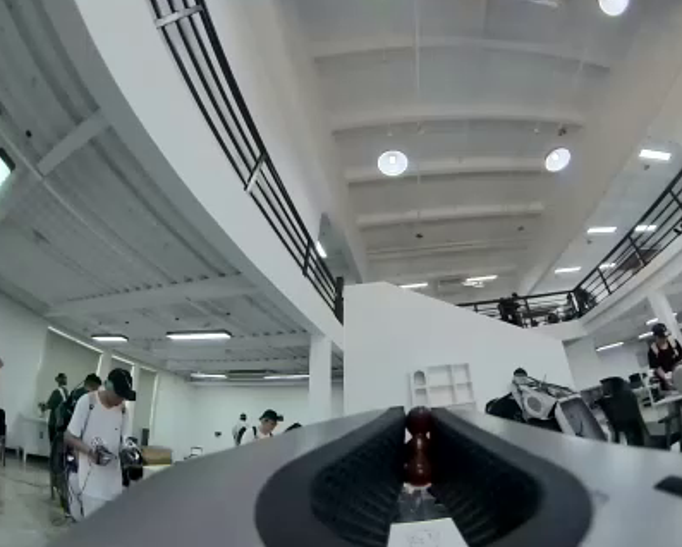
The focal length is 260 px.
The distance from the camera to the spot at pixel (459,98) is 429cm.
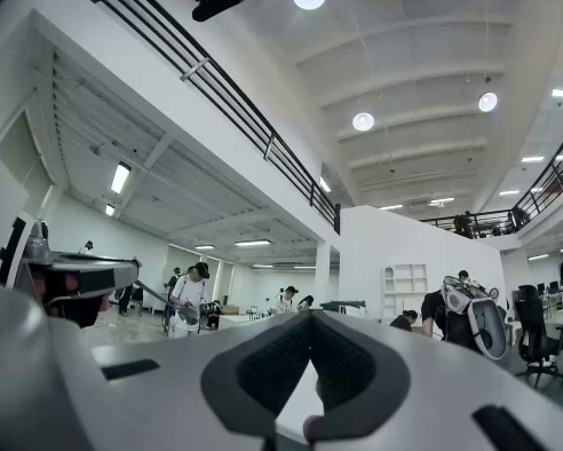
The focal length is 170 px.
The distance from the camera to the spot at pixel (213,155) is 183cm.
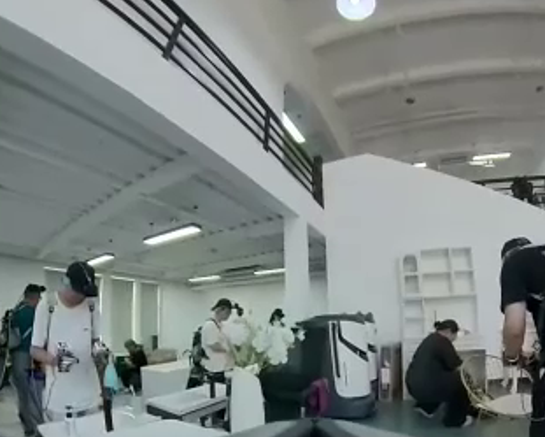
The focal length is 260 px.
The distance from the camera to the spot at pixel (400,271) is 346cm.
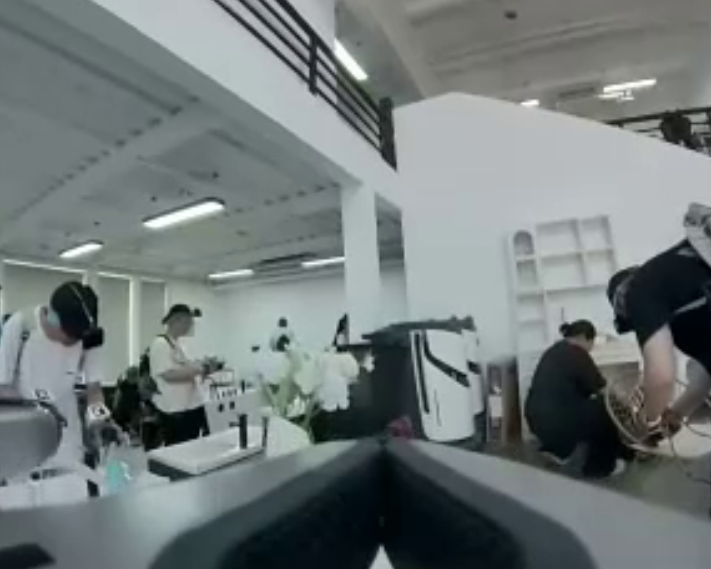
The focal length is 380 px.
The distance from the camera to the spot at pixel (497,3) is 532cm.
